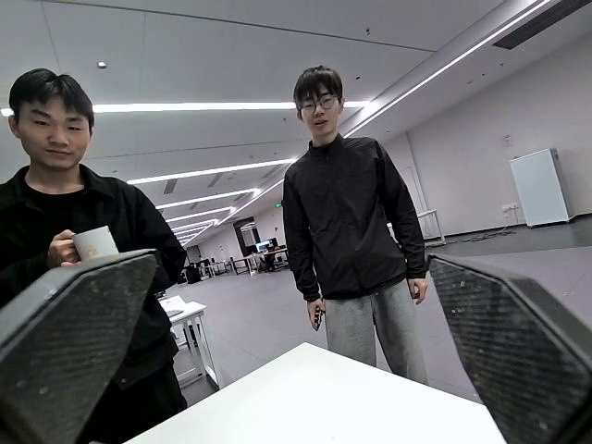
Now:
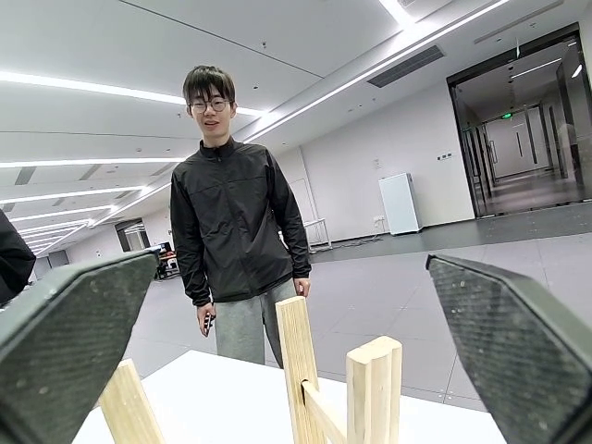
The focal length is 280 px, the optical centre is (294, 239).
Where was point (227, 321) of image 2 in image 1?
[336, 318]
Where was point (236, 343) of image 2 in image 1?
[346, 341]
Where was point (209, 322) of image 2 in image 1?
[319, 317]
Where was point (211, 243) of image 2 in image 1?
[320, 241]
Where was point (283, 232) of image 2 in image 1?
[394, 228]
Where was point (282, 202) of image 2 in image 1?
[393, 196]
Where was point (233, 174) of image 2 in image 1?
[341, 171]
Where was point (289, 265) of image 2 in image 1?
[403, 264]
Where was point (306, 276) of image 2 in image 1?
[422, 276]
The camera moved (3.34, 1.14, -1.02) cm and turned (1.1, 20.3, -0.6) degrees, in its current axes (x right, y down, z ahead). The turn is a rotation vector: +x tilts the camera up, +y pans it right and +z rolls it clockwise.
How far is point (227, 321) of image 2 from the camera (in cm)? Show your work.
Match in image 1: (336, 318)
Lens distortion: small
Without the rotation = (336, 318) rotated by (-1.1, -20.3, 0.6) degrees = (235, 325)
Shift in x = 235 − 227 = 8 px, too small to triangulate
Depth ≈ 106.5 cm
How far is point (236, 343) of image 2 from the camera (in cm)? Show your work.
Match in image 1: (346, 341)
Lens distortion: small
Without the rotation = (346, 341) rotated by (-1.1, -20.3, 0.6) degrees = (245, 347)
Shift in x = 245 − 236 = 9 px, too small to triangulate
Depth ≈ 106.1 cm
